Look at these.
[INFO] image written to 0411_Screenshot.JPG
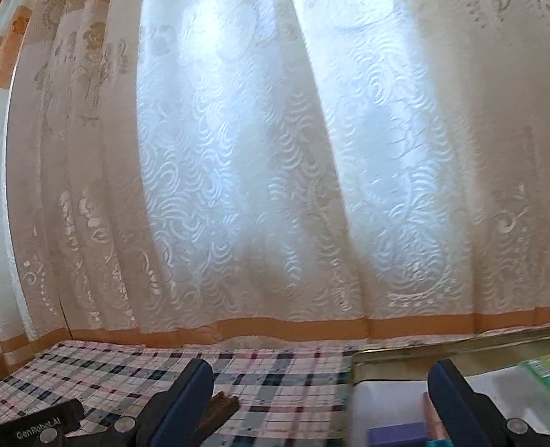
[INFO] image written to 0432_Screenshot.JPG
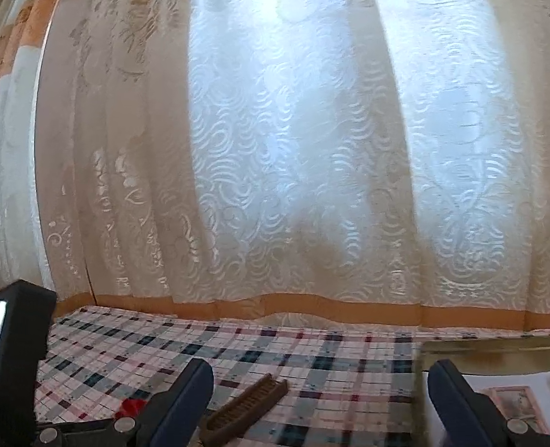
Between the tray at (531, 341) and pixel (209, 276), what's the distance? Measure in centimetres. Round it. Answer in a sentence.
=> That's roughly 40 centimetres.
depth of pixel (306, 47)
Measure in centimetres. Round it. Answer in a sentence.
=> I'd estimate 34 centimetres.
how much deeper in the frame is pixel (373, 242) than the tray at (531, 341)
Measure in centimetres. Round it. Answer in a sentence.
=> Pixel (373, 242) is 14 centimetres farther back.
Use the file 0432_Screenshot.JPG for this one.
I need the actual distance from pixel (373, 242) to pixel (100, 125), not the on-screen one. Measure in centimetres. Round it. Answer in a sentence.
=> It comes to 48 centimetres.
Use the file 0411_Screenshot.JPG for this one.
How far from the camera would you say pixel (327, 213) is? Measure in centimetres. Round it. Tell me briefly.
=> About 35 centimetres from the camera.
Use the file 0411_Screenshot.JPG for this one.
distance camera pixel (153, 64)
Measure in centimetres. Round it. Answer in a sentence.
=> Its depth is about 38 centimetres.
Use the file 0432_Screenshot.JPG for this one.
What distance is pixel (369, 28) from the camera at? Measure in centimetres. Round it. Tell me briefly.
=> Depth: 28 centimetres.
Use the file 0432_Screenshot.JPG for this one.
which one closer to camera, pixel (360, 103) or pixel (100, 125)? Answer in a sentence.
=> It's pixel (360, 103).
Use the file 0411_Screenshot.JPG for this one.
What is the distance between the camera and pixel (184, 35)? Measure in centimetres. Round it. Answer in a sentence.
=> I'd estimate 40 centimetres.
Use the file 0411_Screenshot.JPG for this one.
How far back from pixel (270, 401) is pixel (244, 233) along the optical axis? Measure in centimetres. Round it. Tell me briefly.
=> Roughly 15 centimetres.
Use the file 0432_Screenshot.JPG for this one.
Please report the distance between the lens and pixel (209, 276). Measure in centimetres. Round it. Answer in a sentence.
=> It's 41 centimetres away.
